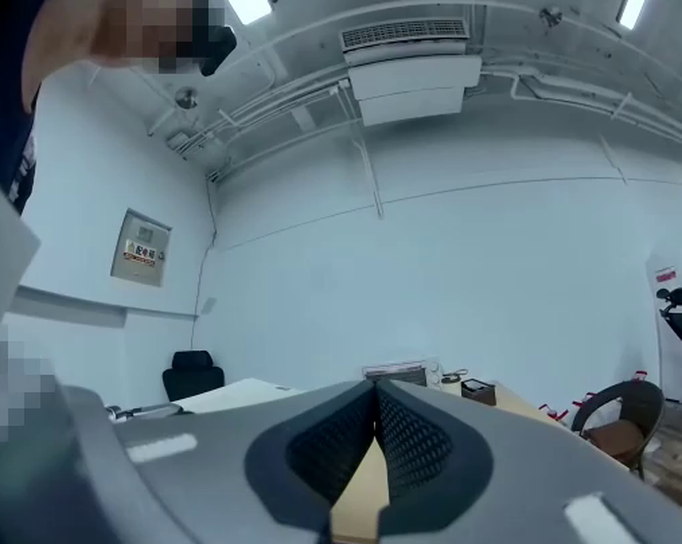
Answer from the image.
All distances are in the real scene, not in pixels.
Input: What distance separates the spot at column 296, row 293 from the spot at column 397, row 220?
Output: around 3.2 feet
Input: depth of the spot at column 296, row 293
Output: around 5.3 feet
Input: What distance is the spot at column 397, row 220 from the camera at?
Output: around 4.8 feet
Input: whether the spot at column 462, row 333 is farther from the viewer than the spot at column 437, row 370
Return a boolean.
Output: true
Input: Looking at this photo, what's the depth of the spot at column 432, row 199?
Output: around 4.7 feet
